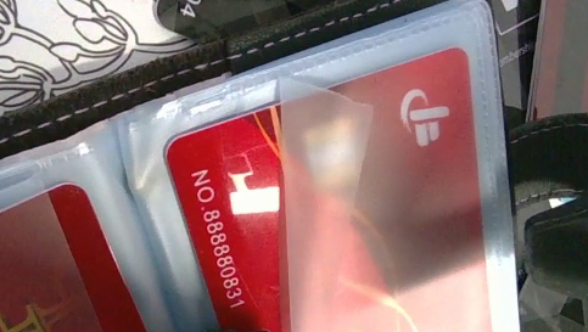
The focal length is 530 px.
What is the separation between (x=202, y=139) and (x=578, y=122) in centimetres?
8.4

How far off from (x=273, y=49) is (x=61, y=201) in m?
0.041

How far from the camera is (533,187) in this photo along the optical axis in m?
0.123

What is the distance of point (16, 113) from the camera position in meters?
0.071

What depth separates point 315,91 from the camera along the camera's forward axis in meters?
0.086

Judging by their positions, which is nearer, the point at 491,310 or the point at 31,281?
the point at 31,281

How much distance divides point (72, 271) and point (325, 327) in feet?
0.159

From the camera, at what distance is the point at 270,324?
0.307 ft

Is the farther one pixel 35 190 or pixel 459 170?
pixel 459 170

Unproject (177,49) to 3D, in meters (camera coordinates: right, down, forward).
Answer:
(-0.019, -0.019, 0.084)

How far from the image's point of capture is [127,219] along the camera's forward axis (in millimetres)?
76

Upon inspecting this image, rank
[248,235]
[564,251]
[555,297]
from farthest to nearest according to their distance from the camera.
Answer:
[555,297] > [564,251] > [248,235]

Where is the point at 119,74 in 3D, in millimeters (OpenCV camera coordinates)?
(-27, -14, 79)

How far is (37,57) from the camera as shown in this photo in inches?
2.84

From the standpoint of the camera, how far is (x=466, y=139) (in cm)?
10.0

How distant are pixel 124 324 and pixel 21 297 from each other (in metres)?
0.016

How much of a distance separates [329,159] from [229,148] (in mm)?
18

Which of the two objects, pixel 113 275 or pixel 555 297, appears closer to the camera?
pixel 113 275

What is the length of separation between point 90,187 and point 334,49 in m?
0.044

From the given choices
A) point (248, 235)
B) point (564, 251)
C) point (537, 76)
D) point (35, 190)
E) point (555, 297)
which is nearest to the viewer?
point (35, 190)

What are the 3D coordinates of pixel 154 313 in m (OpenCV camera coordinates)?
(-0.022, 0.023, 0.081)

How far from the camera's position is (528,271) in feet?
0.375

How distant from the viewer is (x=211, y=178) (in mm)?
82
